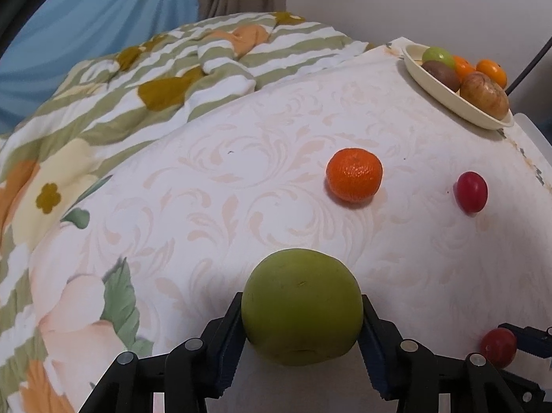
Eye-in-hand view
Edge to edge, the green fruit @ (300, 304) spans 1.9 inches.
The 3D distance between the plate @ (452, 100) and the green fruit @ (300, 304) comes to 11.3 inches.
